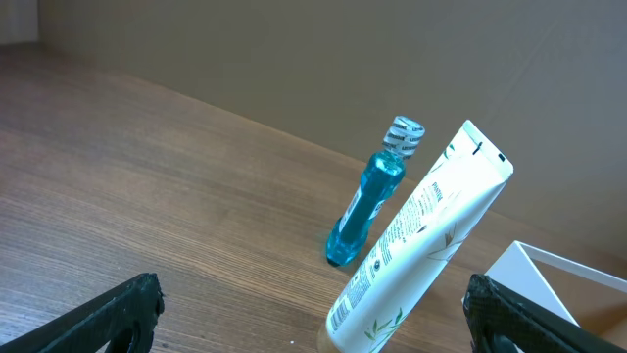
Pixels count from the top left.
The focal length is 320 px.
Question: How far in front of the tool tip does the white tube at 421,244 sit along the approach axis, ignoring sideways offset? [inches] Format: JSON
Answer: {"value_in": 3.1}

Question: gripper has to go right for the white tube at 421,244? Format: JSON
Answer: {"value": true}

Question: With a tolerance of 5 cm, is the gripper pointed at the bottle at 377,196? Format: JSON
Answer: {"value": false}

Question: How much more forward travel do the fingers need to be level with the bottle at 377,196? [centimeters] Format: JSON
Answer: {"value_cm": 20.5}

